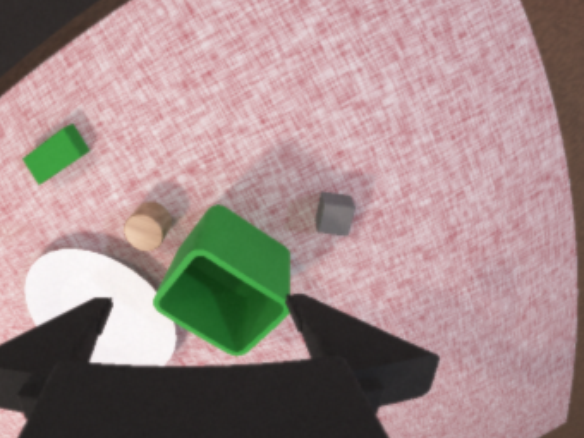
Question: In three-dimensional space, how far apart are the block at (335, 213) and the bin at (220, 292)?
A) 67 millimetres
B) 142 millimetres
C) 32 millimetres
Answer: B) 142 millimetres

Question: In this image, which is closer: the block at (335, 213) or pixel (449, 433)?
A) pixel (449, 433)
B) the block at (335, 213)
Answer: B) the block at (335, 213)

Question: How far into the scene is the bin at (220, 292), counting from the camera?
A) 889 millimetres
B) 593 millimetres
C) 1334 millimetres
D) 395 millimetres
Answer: D) 395 millimetres

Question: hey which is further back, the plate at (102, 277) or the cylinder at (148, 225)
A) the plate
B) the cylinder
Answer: A) the plate

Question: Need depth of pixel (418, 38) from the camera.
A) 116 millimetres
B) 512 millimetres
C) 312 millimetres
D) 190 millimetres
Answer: C) 312 millimetres

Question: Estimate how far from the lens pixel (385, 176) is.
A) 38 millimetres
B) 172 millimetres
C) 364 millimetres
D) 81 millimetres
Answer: C) 364 millimetres

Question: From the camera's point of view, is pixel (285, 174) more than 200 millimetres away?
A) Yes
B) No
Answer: A) Yes

